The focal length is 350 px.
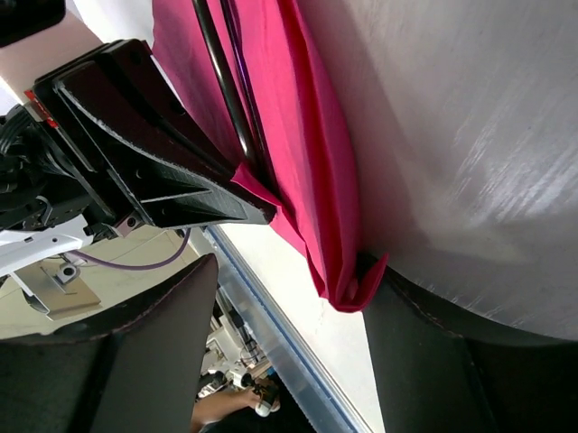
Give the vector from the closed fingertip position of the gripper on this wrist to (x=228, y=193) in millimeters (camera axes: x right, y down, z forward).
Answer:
(-33, -33, 44)

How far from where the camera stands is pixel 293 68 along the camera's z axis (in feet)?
0.354

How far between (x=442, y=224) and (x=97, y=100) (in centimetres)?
17.2

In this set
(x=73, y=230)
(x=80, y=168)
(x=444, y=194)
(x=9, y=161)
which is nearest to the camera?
(x=444, y=194)

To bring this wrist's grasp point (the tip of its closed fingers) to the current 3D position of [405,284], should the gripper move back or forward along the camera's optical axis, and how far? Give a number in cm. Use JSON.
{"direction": "back", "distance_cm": 4.4}

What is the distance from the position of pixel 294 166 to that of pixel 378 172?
5.3cm

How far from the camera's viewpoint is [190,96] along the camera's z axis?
24.6 cm

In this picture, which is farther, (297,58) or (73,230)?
(73,230)

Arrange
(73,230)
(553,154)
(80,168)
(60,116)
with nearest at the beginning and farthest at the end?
1. (553,154)
2. (60,116)
3. (80,168)
4. (73,230)

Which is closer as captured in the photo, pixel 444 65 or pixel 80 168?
pixel 444 65

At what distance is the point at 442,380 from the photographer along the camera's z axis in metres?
0.068

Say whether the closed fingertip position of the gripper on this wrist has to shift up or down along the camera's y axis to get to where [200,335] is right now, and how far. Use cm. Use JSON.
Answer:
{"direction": "down", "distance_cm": 2.1}

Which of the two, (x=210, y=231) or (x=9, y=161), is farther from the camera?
(x=210, y=231)

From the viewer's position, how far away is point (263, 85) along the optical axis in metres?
0.139

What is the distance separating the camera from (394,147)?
9.8 cm

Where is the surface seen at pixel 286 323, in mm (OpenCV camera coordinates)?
(-4, 115, 398)

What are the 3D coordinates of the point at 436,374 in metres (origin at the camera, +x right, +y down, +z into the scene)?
(0.029, 0.031, 0.070)

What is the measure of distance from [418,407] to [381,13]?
0.090 meters

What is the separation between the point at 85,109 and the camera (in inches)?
6.78

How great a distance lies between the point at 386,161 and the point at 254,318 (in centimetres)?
58.1

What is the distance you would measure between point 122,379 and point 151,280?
2.987 meters

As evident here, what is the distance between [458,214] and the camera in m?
0.091

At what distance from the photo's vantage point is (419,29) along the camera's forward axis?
0.240 ft

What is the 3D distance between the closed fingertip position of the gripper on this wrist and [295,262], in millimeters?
96

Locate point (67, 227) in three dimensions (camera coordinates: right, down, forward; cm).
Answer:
(-28.1, 0.8, 44.1)

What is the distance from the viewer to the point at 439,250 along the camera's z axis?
0.343 ft

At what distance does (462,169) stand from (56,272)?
3.666 ft
